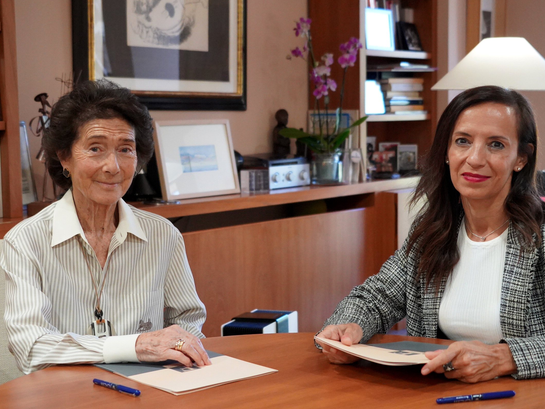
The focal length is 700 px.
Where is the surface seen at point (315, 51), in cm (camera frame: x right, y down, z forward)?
(25, -86, 395)

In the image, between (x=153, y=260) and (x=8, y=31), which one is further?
(x=8, y=31)

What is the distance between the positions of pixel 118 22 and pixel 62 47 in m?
0.28

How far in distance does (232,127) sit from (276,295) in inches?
36.1

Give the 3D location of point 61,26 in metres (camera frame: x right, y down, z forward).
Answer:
(-0.88, -0.74, 2.94)

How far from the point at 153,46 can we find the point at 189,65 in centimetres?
21

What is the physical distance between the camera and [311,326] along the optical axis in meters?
3.39

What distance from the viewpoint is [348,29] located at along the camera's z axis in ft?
12.4

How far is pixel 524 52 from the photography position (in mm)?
3241

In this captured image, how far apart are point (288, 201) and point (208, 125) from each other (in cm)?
51

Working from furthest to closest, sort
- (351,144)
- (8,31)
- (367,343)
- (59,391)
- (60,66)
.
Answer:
(351,144), (60,66), (8,31), (367,343), (59,391)

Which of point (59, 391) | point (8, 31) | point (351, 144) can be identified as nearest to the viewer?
point (59, 391)

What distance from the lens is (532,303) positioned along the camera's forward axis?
5.00ft

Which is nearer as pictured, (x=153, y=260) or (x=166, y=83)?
(x=153, y=260)

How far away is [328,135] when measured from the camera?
367cm

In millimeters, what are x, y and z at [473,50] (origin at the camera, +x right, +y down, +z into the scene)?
(951, -727, 3282)

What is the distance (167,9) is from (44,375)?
7.42ft

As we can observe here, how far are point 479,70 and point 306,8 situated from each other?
1.17 m

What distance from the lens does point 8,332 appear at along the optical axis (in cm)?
155

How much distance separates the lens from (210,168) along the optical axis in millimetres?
3164

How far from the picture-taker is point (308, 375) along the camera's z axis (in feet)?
4.43

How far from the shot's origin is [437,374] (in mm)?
1330

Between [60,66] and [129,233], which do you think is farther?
[60,66]
